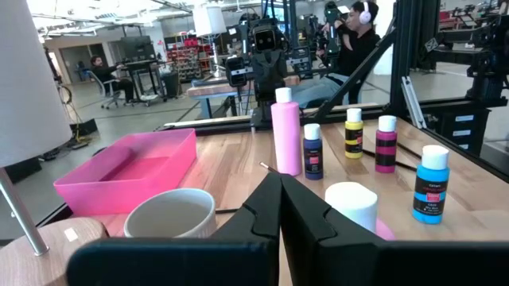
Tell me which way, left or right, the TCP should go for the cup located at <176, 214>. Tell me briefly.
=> Confirmed: left.
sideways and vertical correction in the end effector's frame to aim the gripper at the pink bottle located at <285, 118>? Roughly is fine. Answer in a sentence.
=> It's 41 mm right and 59 mm down in the gripper's frame.
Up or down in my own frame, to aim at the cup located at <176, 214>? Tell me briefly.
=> Needs to go down.
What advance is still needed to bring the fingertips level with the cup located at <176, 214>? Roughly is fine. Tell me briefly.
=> Approx. 142 mm.
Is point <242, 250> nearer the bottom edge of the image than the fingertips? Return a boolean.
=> True.
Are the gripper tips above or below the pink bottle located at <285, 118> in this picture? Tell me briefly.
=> The gripper tips appear below the pink bottle located at <285, 118> in the picture.
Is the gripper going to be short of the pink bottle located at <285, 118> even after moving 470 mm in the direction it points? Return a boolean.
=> False
